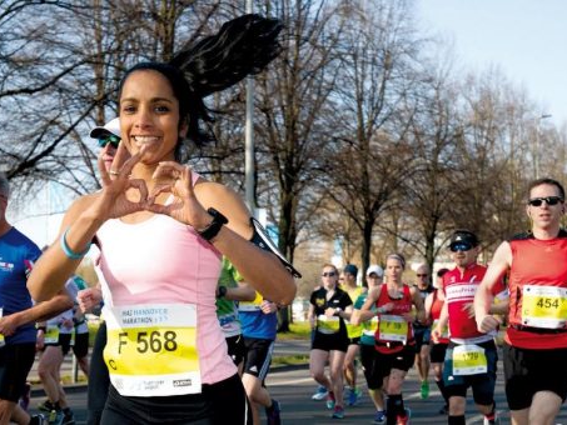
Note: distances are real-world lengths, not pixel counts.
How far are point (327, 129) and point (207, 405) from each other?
29.5m

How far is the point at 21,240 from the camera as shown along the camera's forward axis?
7.39 meters

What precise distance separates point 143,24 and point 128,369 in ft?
57.3

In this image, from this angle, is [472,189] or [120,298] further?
[472,189]

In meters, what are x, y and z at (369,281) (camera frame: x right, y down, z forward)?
(1.15, 0.93, 15.00)

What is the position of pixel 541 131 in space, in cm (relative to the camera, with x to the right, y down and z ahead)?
(1185, -371, 5180)

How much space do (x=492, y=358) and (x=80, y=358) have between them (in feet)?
24.3

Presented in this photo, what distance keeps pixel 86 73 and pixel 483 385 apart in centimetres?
1198

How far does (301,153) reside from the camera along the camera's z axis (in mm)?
32278

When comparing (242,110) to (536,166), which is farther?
(536,166)

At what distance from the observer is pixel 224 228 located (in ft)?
10.3

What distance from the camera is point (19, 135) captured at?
20557 mm

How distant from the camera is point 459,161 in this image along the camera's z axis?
132ft

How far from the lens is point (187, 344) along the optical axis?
337 cm

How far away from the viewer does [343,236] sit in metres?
41.0

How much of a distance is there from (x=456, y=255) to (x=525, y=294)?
312 centimetres

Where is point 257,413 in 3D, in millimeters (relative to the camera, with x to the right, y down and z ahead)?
(-250, 1909, 10630)

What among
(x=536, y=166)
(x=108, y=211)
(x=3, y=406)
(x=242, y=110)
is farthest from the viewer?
(x=536, y=166)

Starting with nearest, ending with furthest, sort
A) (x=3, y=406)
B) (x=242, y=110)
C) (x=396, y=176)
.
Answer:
1. (x=3, y=406)
2. (x=242, y=110)
3. (x=396, y=176)

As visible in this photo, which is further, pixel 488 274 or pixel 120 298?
pixel 488 274

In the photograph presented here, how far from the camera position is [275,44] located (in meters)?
3.85

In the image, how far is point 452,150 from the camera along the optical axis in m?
39.7

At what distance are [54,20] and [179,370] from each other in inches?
647
